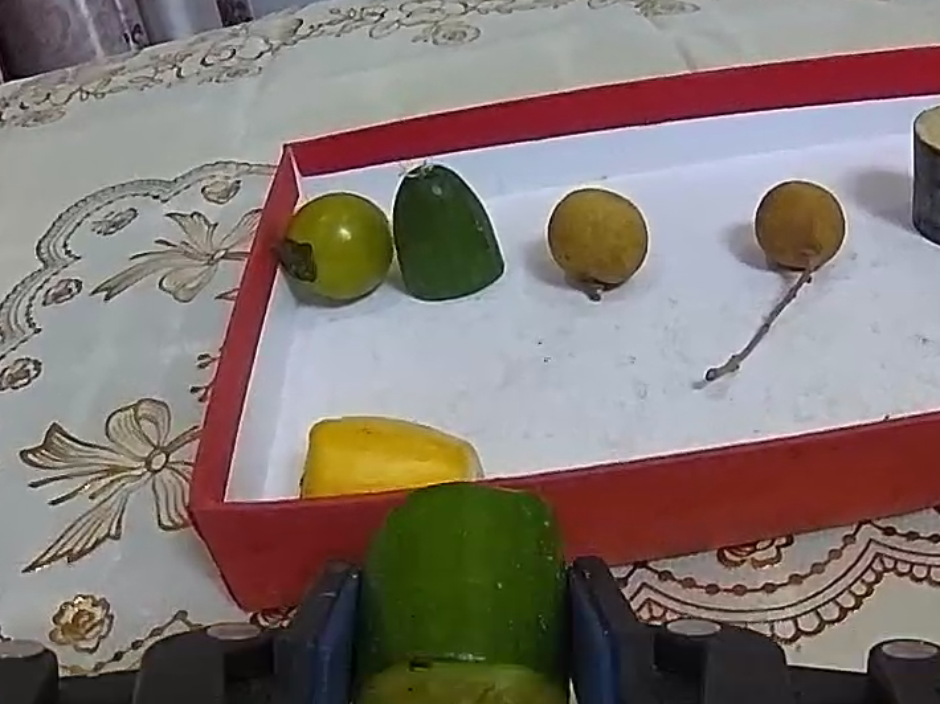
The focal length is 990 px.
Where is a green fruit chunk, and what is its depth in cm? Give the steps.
Position in the image: (444, 228)
Edge pixels: (426, 166), (459, 297)
Size in pixels = sqrt((459 - 426)**2 + (297 - 166)**2) = 135 px
Real size ~ 4.1 cm
Depth = focal length * real size / size in pixels = 990 * 4.1 / 135 = 30.1 cm
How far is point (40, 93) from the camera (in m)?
0.578
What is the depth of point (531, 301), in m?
0.300
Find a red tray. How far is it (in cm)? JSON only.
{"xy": [620, 508], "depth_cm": 19.9}
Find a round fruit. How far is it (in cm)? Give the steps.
Position in the image: (334, 252)
Edge pixels: (277, 247), (392, 247)
Size in pixels = 392 - 277 = 115 px
Real size ~ 3.6 cm
Depth = focal length * real size / size in pixels = 990 * 3.6 / 115 = 31.0 cm
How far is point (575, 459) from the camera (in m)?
0.242
